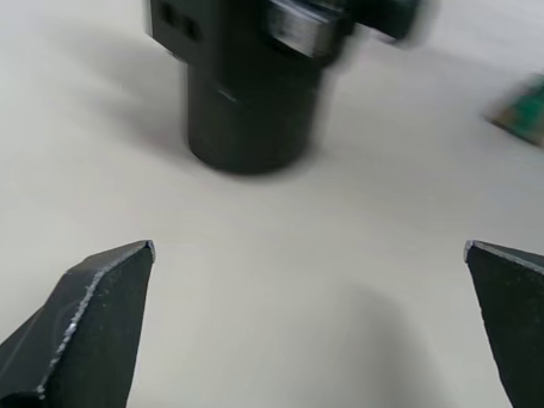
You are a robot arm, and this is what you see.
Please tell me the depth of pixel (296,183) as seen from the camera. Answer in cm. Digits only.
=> 16.1
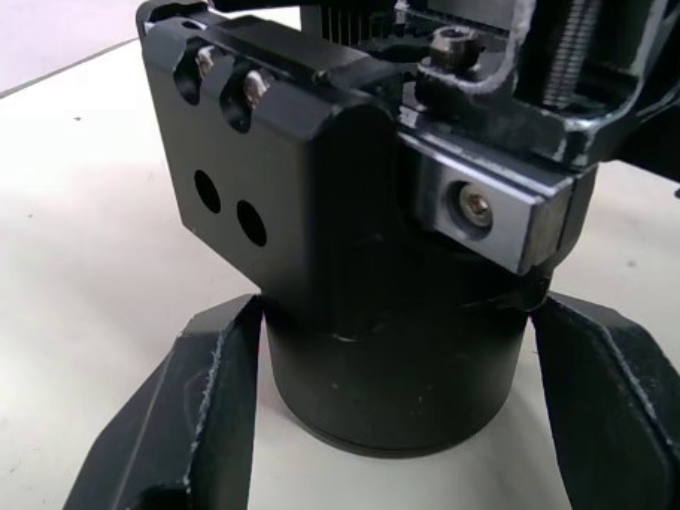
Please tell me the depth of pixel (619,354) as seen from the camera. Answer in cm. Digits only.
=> 6.9
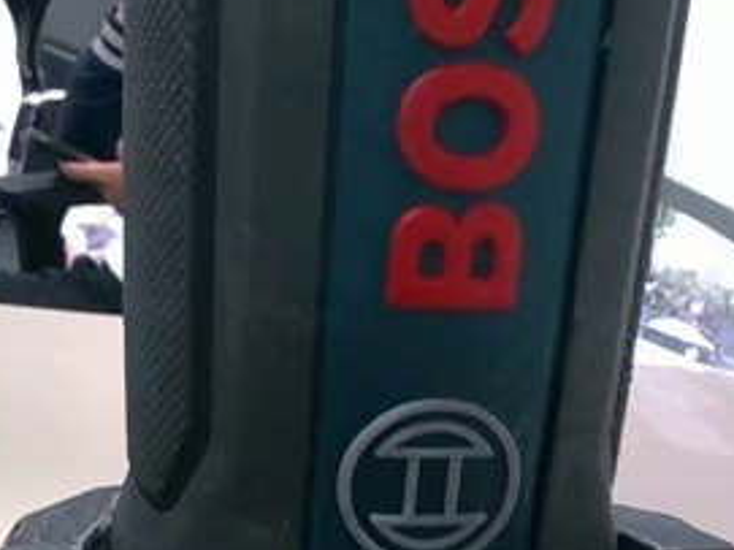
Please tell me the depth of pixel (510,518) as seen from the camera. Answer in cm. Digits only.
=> 6.8
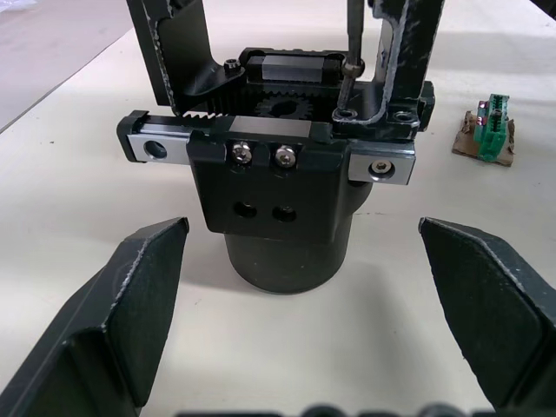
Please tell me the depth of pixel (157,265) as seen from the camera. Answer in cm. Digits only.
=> 7.7
